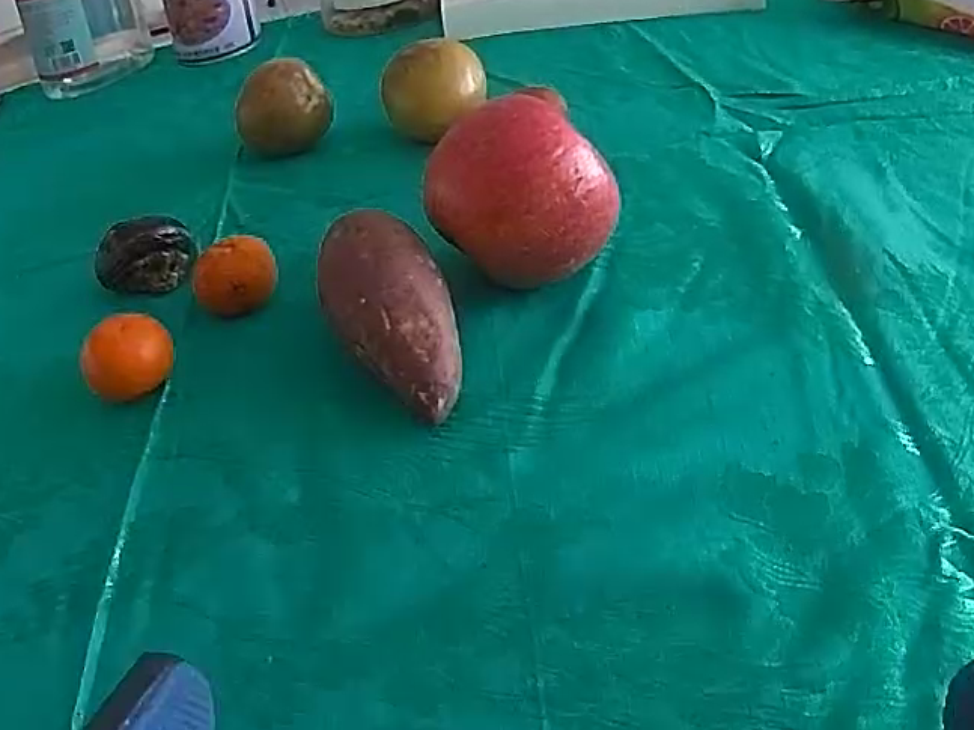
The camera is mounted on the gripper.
Input: If the dark wrinkled fruit at (142, 252) and the brown sweet potato swapped places, which one would move leftward in the picture, the brown sweet potato or the dark wrinkled fruit at (142, 252)?
Output: the brown sweet potato
Input: Which way, left or right, should you tell someone standing behind the camera and facing the same way to turn so the dark wrinkled fruit at (142, 252) is straight ahead?
Output: left
